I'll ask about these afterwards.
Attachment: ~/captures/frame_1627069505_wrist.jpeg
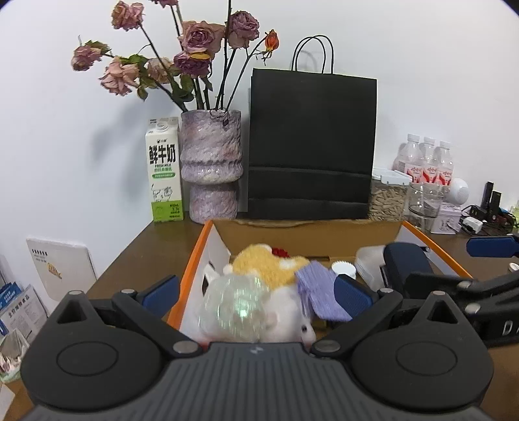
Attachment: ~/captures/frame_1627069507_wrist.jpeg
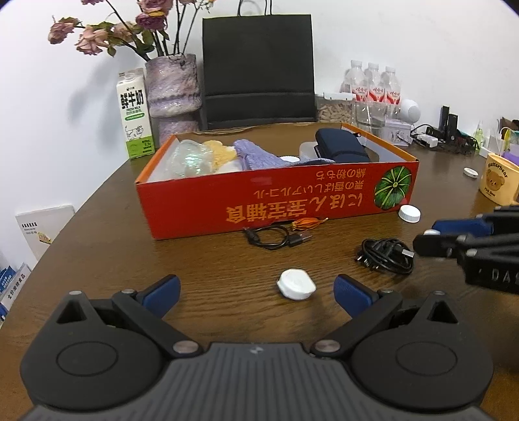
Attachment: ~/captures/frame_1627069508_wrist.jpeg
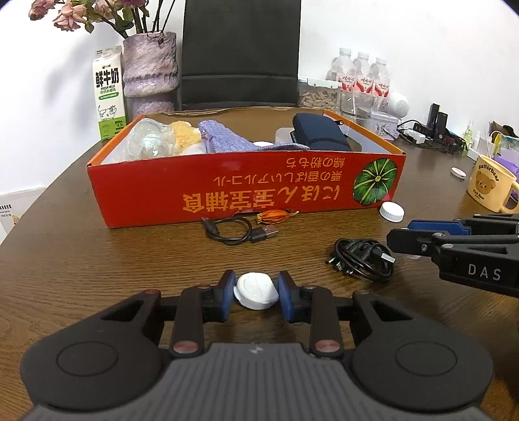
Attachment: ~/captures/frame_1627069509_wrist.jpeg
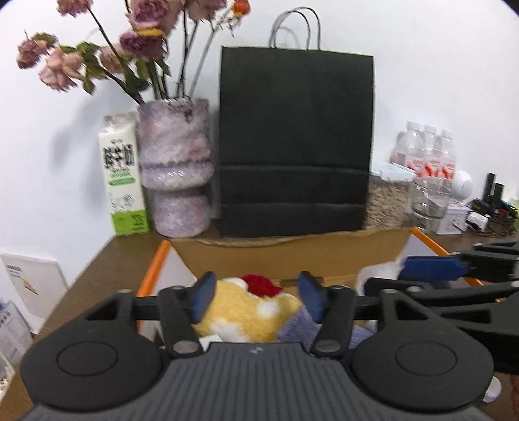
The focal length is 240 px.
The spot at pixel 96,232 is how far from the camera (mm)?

548 mm

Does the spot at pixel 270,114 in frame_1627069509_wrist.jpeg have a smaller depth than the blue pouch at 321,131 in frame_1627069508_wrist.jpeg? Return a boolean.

False

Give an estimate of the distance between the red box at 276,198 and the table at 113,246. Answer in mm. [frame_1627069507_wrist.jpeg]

201 mm

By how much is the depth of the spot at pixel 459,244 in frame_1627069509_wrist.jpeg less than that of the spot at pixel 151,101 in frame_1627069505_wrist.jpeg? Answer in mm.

156 mm

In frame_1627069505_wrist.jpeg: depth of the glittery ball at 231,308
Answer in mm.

184 mm

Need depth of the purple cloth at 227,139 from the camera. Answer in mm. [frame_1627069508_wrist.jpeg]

278 mm

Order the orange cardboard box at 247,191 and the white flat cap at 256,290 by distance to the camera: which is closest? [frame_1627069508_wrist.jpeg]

The white flat cap

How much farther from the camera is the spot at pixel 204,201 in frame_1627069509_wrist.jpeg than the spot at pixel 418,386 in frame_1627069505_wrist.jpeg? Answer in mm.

402 mm

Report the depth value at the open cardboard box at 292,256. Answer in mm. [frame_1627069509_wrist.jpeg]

296 mm

